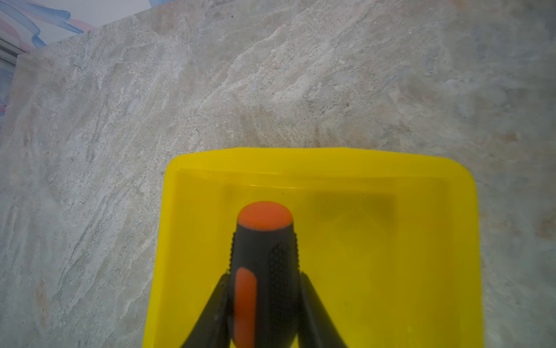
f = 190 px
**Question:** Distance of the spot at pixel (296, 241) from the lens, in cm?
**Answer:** 7.7 cm

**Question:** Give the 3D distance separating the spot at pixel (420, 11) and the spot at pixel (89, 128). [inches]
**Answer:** 16.6 in

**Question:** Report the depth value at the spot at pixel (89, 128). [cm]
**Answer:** 28.8 cm

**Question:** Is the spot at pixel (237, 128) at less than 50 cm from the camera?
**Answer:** yes

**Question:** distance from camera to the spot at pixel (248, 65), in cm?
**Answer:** 22.3 cm

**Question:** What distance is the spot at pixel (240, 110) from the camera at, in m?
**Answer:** 0.217 m

